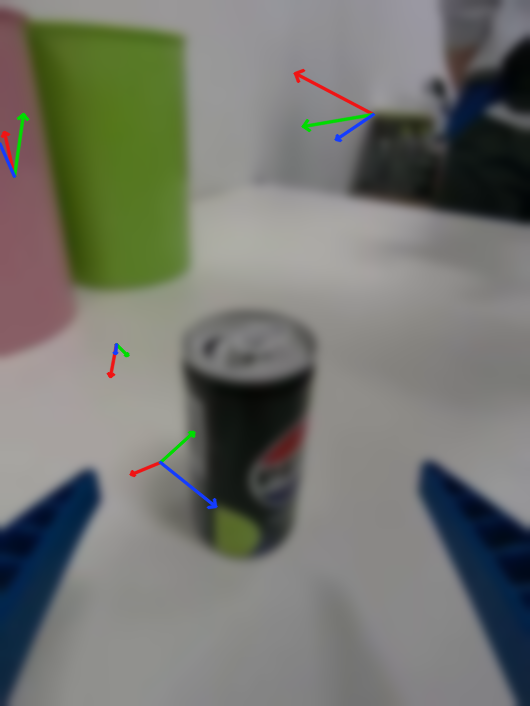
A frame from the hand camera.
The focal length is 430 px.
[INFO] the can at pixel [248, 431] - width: 4.8 cm
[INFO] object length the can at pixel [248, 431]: 11.2 cm
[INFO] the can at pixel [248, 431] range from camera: 15.8 cm
